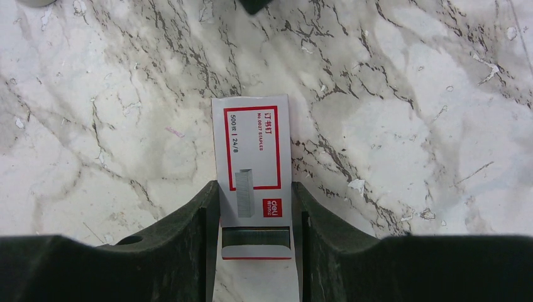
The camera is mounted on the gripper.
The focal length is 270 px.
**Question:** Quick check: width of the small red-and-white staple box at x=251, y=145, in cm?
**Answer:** Approx. 3.9 centimeters

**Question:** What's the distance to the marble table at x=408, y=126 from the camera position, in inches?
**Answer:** Approx. 5.7 inches

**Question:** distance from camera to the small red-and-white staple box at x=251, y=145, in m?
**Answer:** Approx. 0.140 meters

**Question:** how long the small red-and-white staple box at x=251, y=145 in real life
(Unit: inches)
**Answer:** Approx. 3.4 inches

